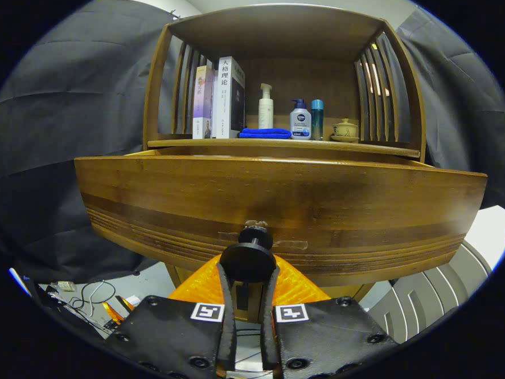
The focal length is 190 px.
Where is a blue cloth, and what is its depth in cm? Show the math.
Location: (270, 133)
Edge pixels: (239, 133), (290, 133)
Size in pixels = 290 - 239 = 51 px
Actual size ≈ 13.3 cm
Depth = focal length × actual size / size in pixels = 190 × 13.3 / 51 = 49.5 cm
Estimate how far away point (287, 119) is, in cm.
59.6
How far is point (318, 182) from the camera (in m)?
0.14
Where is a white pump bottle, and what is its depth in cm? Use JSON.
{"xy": [265, 103], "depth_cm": 49.8}
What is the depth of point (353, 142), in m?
0.50
